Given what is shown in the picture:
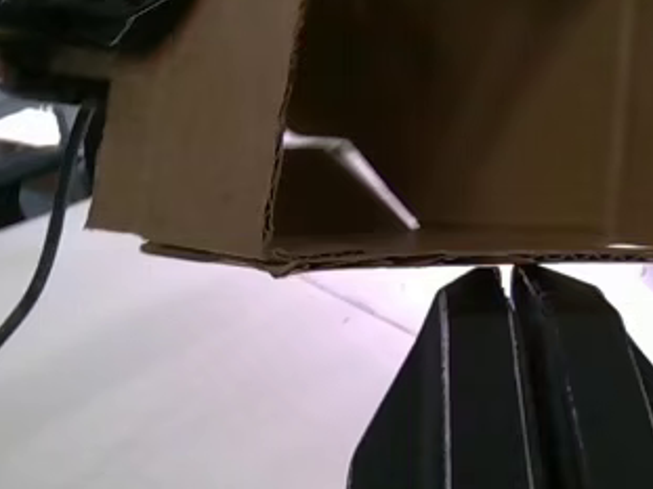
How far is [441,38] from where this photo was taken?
16.7 centimetres

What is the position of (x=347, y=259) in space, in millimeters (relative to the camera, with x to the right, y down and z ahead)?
(3, 2, 107)

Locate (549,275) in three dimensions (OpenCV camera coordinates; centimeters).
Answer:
(2.4, 0.3, 8.8)

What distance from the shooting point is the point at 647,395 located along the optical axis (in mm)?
68

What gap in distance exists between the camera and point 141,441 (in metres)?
0.433

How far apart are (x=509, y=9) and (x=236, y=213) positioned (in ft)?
0.246

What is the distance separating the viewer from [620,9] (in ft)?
0.465

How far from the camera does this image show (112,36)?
0.177 m

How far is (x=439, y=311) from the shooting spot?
0.266 feet

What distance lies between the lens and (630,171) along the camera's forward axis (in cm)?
13.8

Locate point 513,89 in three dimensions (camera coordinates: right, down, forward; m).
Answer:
(0.036, -0.030, 0.157)

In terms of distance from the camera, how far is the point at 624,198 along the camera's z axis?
138 millimetres

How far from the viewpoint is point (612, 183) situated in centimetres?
14.1
